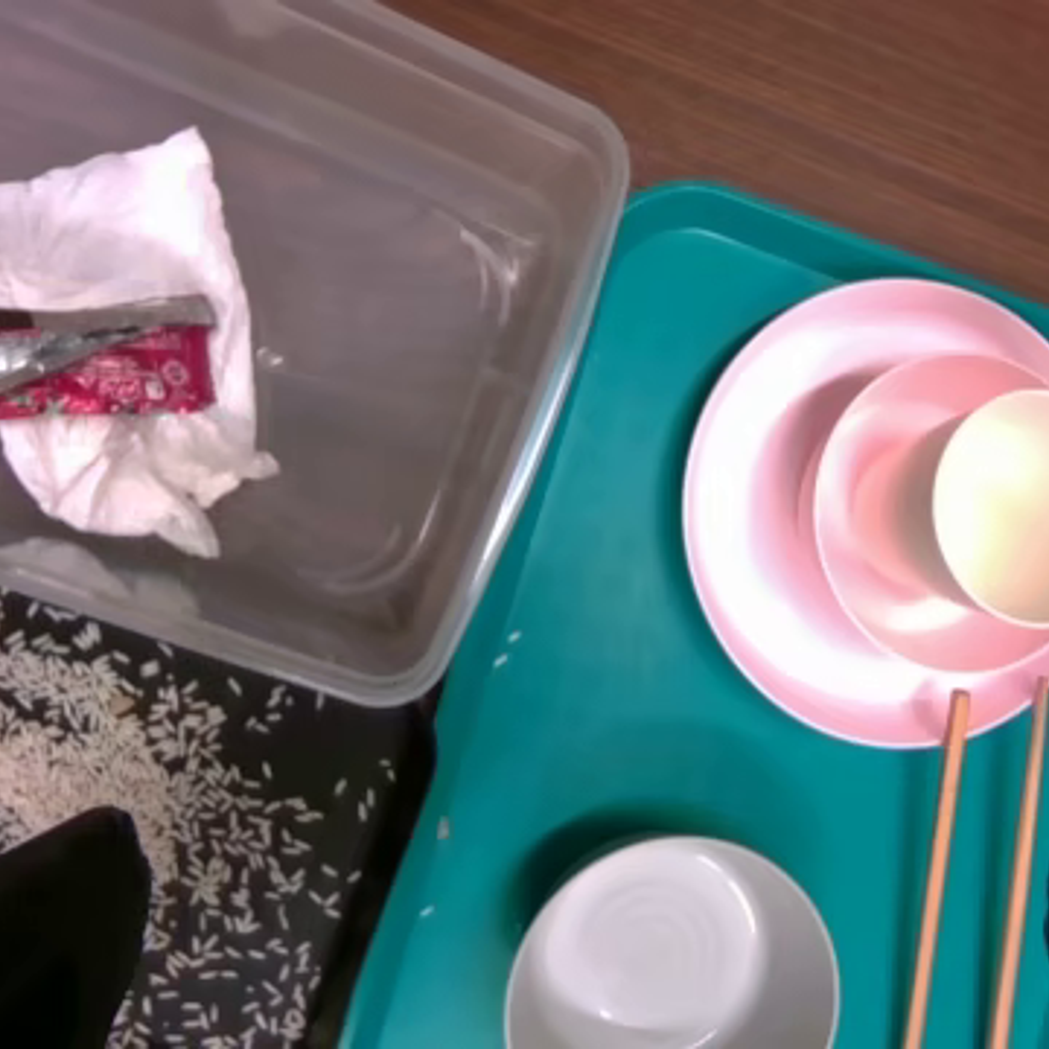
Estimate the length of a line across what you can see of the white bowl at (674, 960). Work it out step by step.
Actual size ≈ 11.4 cm
Edge pixels: (525, 942), (829, 942)
Size in pixels = 829 - 525 = 304 px
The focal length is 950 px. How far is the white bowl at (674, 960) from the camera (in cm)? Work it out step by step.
Distance from the camera = focal length × actual size / size in pixels = 950 × 11.4 / 304 = 35.6 cm
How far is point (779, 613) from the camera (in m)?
0.376
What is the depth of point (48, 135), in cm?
34.6
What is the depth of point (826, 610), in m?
0.382
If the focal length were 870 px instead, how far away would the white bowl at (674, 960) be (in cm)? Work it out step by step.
Distance from the camera = focal length × actual size / size in pixels = 870 × 11.4 / 304 = 32.6 cm
